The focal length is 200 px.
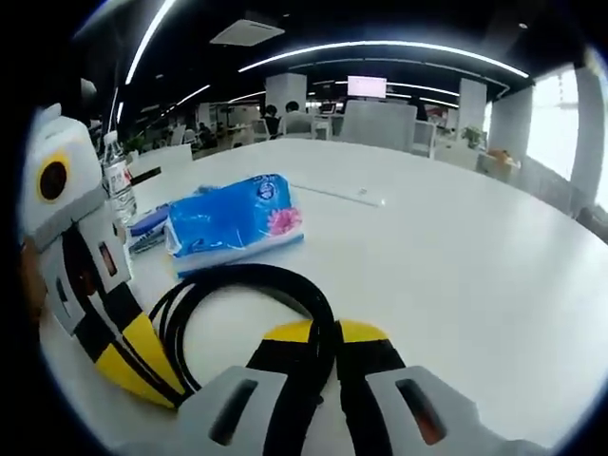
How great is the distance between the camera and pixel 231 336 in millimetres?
118

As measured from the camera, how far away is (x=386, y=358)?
0.227ft

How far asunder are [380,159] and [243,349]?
616 mm

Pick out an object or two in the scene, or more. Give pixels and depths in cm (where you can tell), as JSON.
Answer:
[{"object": "upright clear water bottle", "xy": [117, 182]}, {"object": "tissue pack", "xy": [233, 220], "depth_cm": 17.6}, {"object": "cable", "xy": [245, 275]}]

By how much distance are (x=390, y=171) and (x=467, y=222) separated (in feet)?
0.838

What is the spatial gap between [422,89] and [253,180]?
5.431m

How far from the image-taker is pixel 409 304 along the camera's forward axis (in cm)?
14.6

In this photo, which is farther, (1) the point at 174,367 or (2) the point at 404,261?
(2) the point at 404,261

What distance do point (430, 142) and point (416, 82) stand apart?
3141 millimetres

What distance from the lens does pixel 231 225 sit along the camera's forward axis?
0.174 m

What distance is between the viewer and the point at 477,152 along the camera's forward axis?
2296 millimetres

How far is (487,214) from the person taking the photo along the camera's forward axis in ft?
0.970

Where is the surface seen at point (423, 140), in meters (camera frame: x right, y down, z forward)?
(1.201, -1.109, 2.027)

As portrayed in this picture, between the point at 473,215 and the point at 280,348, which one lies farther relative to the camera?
the point at 473,215

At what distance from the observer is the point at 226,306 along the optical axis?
140mm

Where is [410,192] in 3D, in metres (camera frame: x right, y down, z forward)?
(0.166, -0.076, 0.352)

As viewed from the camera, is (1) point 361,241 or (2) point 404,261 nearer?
(2) point 404,261

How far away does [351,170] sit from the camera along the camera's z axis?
45.7cm
